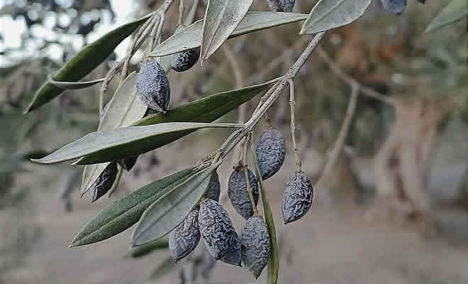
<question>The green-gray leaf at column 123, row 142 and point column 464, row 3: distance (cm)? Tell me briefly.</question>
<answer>18.5 centimeters</answer>
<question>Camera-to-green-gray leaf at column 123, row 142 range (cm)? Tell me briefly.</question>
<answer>The depth is 20.4 centimeters.</answer>
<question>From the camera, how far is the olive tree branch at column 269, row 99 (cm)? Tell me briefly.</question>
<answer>22.9 centimeters.</answer>
